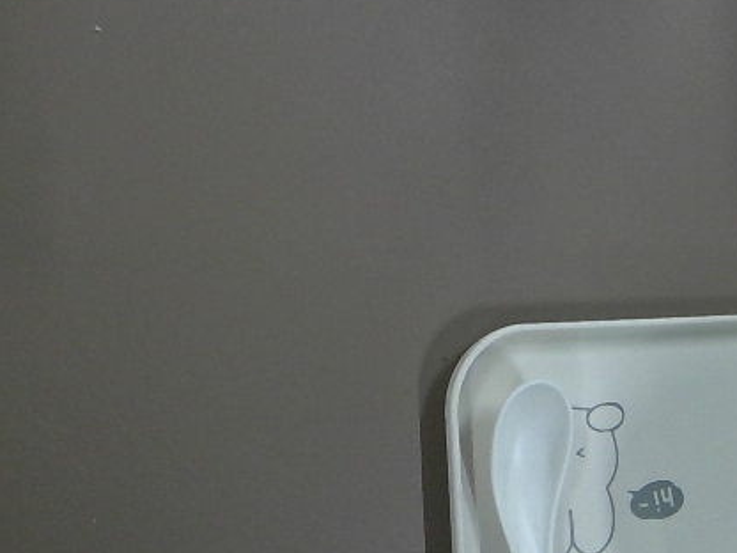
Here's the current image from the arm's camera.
Q1. What's the camera's distance to the surface at (225, 516)?
A1. 30.2 cm

Q2. How far does the camera sit from the surface at (220, 342)?
A2. 30.5 cm

Q3. Which is closer to where the photo was taken from, the surface at (578, 491) or the surface at (116, 300)?
A3. the surface at (116, 300)

Q4. distance camera the surface at (234, 330)
A4. 30.8 cm

Q5. Depth estimate for the surface at (688, 144), please.
A5. 38.9 cm

Q6. Determine whether the surface at (730, 109) is located at a distance greater than 100 cm from the camera. Yes or no?
A6. no

